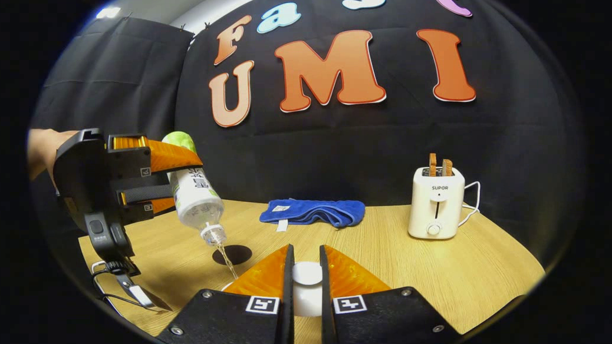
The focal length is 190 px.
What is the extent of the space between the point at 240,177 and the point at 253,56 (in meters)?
0.589

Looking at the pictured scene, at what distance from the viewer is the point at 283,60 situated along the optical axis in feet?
1.859

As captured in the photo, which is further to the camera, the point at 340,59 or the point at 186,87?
the point at 186,87

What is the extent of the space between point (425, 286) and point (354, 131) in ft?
1.545

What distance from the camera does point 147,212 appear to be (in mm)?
186

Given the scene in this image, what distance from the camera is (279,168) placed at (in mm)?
655

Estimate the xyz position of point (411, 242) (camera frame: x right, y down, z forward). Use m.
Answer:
(0.219, 0.169, 0.321)

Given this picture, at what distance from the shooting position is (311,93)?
21.50 inches

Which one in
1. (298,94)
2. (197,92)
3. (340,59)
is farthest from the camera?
(197,92)

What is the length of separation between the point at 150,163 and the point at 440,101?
633 mm

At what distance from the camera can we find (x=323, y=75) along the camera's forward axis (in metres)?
0.513

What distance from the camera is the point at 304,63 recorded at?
1.748ft

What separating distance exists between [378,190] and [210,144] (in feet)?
2.422

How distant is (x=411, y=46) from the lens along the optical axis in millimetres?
368

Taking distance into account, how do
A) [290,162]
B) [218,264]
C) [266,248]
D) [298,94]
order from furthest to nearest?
[290,162], [298,94], [266,248], [218,264]

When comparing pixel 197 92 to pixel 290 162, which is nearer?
pixel 290 162

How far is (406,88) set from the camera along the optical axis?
0.419 metres

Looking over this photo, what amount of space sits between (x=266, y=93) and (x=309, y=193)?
17.12 inches

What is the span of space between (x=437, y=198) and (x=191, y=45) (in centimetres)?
162.7

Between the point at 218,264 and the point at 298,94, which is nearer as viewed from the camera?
the point at 218,264

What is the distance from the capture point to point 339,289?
0.084 meters

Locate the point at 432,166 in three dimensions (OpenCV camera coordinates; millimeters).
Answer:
(277, -9, 343)

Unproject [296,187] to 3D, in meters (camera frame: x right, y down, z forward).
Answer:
(-0.033, 0.059, 0.646)
